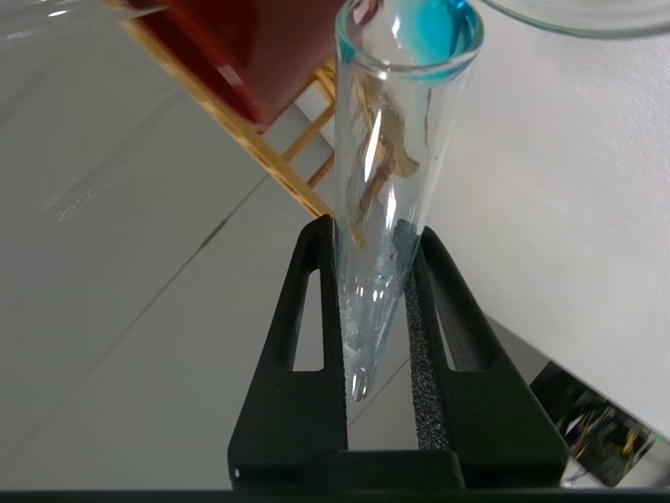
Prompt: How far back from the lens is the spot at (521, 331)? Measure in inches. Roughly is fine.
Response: It's roughly 25 inches from the lens.

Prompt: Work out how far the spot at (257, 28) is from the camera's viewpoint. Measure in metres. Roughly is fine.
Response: Its depth is about 0.12 metres.

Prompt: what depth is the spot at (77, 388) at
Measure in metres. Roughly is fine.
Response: Maybe 0.55 metres.

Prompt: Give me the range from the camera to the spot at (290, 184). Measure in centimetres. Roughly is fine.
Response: Estimated at 30 centimetres.

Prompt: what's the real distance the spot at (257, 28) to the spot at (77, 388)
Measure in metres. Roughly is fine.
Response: I get 0.57 metres.

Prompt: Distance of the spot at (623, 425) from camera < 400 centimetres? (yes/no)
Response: Yes

